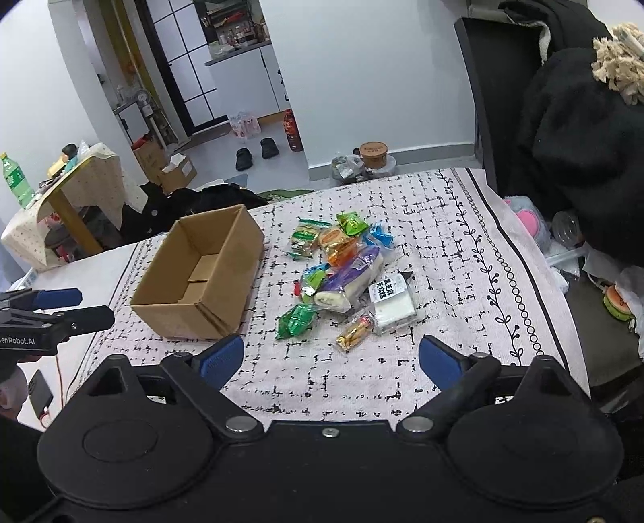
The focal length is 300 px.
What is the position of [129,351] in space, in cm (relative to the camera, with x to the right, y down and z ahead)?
(-36.2, 15.6, 43.7)

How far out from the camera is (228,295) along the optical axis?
15.74 inches

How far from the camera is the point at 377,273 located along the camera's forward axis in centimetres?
41.8

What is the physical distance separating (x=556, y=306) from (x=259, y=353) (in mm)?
398

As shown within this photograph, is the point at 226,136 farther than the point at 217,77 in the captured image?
Yes

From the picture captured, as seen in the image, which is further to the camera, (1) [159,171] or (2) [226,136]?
(2) [226,136]

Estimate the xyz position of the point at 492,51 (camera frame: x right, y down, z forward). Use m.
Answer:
(0.265, -0.349, 0.344)

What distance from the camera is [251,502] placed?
0.036m

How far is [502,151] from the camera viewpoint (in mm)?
393

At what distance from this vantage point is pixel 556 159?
0.955ft

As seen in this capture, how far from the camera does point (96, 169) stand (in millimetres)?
1001

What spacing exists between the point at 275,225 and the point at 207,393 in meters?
0.529

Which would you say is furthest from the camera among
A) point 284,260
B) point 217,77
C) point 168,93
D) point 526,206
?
point 168,93

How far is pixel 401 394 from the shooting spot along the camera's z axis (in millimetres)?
303

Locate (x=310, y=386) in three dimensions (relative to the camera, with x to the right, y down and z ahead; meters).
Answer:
(-0.024, 0.138, 0.322)

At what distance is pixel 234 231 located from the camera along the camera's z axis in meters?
0.438

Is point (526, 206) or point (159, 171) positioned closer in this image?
point (526, 206)

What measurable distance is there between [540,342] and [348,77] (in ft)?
4.435

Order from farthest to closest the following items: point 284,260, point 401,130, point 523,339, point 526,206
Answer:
1. point 401,130
2. point 284,260
3. point 526,206
4. point 523,339

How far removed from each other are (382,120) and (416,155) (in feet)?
0.881

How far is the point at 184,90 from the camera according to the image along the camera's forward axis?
259.6cm

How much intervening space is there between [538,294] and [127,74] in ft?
12.271

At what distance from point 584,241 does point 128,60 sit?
12.418 feet
